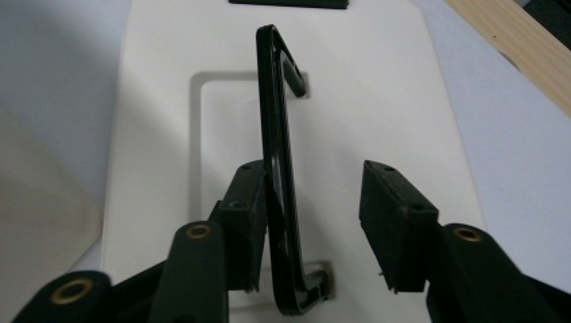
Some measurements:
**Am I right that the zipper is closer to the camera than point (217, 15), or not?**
zipper not found

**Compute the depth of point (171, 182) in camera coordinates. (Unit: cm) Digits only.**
13.0

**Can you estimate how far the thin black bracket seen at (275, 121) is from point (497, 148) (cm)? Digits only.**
17.2

